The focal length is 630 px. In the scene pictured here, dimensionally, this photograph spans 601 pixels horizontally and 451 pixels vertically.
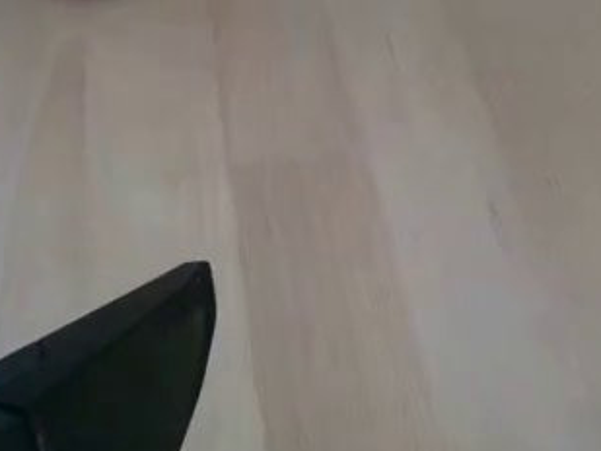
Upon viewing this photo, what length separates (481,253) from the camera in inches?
7.84

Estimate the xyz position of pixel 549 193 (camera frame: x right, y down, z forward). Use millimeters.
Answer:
(85, -11, 208)

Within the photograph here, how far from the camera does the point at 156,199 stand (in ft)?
0.703

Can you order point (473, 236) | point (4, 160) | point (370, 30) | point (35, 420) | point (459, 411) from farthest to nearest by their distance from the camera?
1. point (370, 30)
2. point (4, 160)
3. point (473, 236)
4. point (459, 411)
5. point (35, 420)

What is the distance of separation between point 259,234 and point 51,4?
0.135 meters

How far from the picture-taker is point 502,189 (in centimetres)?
21.0

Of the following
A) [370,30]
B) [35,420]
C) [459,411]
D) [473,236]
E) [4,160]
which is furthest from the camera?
[370,30]

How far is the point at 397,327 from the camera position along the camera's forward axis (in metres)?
0.190

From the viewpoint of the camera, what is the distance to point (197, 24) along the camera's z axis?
25.2 cm

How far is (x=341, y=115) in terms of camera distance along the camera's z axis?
0.227 metres

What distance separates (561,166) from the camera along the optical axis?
0.213 m

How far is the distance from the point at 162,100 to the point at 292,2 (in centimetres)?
6.8

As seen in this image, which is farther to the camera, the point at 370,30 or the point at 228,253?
the point at 370,30

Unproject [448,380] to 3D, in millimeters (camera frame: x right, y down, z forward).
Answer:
(43, 44, 181)

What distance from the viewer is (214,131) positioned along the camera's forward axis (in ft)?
0.744

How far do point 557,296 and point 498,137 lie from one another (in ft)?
0.203

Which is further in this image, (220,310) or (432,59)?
(432,59)

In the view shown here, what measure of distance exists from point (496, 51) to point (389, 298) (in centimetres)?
11.3

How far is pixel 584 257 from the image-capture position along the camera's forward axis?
0.197 m

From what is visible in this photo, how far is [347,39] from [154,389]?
186mm

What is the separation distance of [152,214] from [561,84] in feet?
0.511

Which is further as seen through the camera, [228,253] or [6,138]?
[6,138]

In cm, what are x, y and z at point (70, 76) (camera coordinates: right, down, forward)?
(-8.3, -5.5, 24.1)
